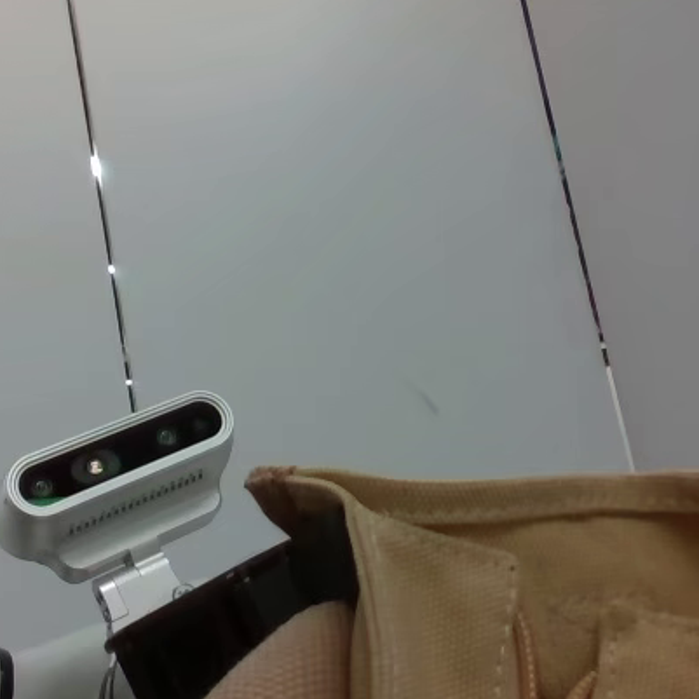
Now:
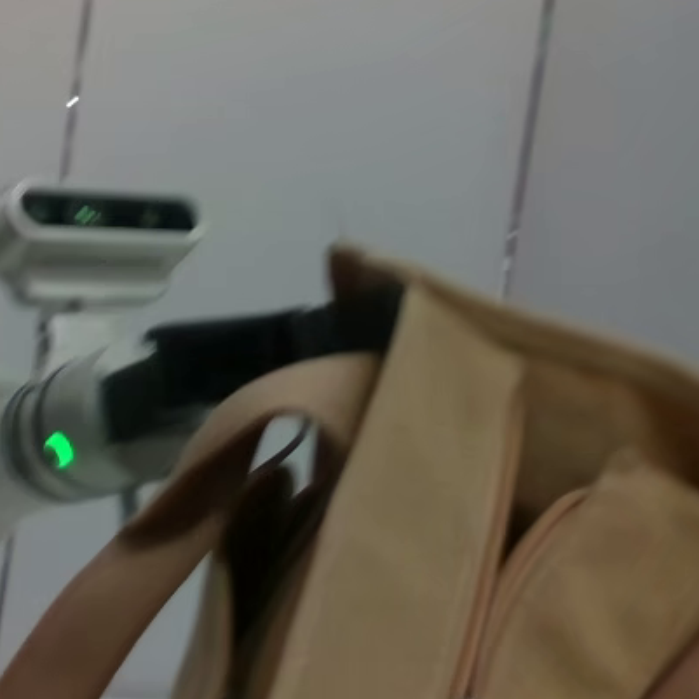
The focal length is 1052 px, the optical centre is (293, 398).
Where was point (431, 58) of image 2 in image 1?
[435, 226]
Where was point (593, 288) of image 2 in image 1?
[691, 379]
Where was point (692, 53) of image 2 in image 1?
[687, 121]
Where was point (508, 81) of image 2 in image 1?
[518, 217]
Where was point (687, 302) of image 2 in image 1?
out of view
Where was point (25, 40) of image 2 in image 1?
[50, 358]
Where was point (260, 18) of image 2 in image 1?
[259, 253]
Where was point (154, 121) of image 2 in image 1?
[193, 384]
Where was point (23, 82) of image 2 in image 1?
[60, 396]
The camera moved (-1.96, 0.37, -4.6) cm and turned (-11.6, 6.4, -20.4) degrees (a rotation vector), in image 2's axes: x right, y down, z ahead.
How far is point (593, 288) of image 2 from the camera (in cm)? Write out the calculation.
Match in image 1: (691, 379)
Lens distortion: small
With the camera's turn undone = (691, 379) rotated by (11.6, -6.4, 20.4) degrees = (587, 289)
Parallax in x = 587 - 593 = -6 px, too small to triangulate
Depth by eye ≈ 87.0 cm
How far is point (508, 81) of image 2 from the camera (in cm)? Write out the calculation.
Match in image 1: (518, 217)
Lens distortion: small
With the camera's turn undone = (518, 217) rotated by (11.6, -6.4, 20.4) degrees = (496, 71)
Parallax in x = 496 - 508 = -12 px
Pixels from centre = 496 - 293 = 203 px
Depth = (focal length · move right - pixels from centre · move ahead) / parallax = (1052 · (-1.96) - 203 · (-4.6)) / (-12) = (-2061.92 - (-933.8)) / (-12) = -1128.12 / (-12) = 94.0 cm
